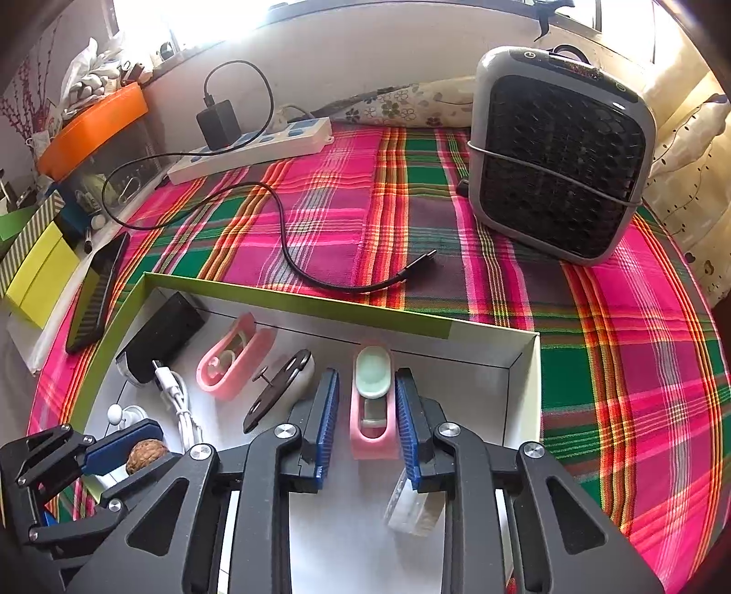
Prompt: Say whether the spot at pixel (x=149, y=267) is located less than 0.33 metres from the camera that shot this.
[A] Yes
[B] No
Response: [A] Yes

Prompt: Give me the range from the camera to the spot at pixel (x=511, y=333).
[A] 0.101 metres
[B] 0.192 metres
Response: [A] 0.101 metres

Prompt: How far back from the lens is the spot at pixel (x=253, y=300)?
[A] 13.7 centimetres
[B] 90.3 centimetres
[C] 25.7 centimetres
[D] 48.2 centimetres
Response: [A] 13.7 centimetres

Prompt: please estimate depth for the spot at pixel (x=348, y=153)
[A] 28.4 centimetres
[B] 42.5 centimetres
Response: [A] 28.4 centimetres

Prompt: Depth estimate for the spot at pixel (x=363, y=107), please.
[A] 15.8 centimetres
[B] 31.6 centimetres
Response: [B] 31.6 centimetres

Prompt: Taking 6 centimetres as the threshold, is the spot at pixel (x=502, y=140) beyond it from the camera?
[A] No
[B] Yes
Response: [B] Yes

